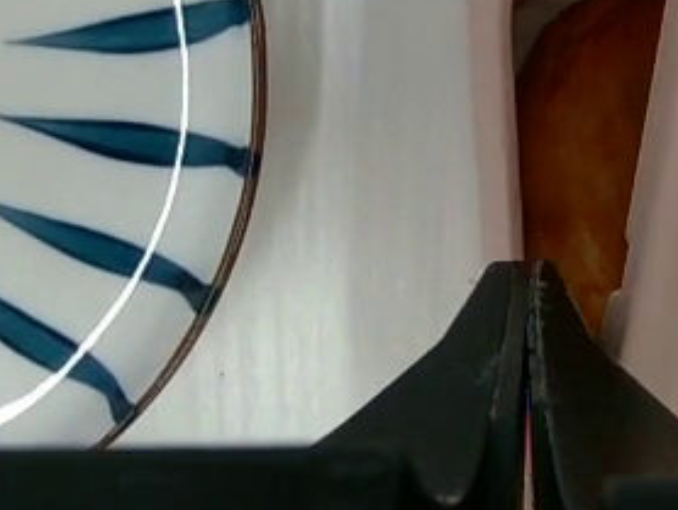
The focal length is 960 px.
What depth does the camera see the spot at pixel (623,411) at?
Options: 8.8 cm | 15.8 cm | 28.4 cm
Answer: 8.8 cm
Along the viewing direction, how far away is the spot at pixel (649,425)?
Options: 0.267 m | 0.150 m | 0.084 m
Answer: 0.084 m
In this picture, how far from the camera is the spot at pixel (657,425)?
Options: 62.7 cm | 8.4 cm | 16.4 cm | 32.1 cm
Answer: 8.4 cm
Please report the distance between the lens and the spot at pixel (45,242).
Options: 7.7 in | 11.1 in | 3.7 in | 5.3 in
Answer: 7.7 in
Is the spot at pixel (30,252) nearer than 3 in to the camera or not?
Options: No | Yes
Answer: No
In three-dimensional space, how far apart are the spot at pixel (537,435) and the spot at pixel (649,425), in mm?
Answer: 10 mm
